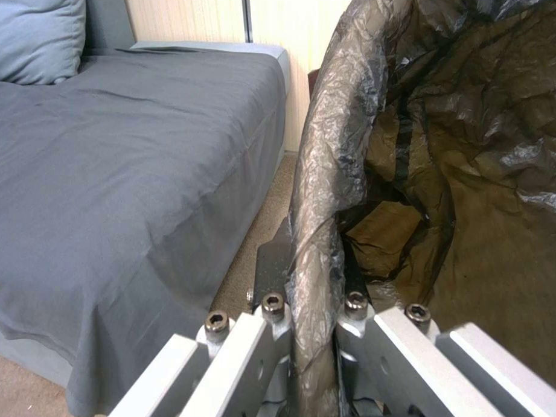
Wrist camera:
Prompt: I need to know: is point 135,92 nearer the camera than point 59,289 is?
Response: no

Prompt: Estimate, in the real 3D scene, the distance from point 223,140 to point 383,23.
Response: approximately 41.1 cm

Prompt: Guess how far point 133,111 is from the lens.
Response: approximately 56.8 cm

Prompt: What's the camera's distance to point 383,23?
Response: approximately 12.2 cm

